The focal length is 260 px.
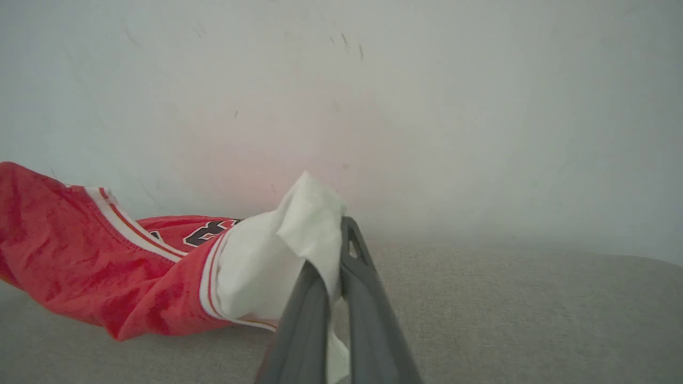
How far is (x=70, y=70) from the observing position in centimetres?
36.6

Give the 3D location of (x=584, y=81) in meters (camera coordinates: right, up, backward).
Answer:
(0.263, 0.117, -0.268)

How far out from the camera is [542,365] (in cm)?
19.3

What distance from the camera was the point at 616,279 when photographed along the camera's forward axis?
0.256 metres

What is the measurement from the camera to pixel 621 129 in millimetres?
287

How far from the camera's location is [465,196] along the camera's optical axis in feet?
1.241

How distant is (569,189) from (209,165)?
52.7 cm

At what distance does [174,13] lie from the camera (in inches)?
11.84

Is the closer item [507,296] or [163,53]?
[507,296]

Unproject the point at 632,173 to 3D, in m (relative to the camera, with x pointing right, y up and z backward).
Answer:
(0.372, 0.023, -0.312)

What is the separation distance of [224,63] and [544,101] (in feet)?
1.245

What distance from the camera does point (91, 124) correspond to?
418mm

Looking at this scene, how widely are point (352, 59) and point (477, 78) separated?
0.141 m

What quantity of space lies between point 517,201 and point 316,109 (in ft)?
1.012

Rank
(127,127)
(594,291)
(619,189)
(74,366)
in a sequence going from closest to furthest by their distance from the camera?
(74,366), (594,291), (619,189), (127,127)

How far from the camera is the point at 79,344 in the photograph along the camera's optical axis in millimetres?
221

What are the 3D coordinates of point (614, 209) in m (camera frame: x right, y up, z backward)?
(0.384, -0.025, -0.346)

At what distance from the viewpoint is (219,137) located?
39.2cm

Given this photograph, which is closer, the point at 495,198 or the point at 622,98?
the point at 622,98

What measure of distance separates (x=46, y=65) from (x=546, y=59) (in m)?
0.660

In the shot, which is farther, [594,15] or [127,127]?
[127,127]

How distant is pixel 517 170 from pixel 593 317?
18.4 centimetres

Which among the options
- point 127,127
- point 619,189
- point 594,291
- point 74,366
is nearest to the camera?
point 74,366
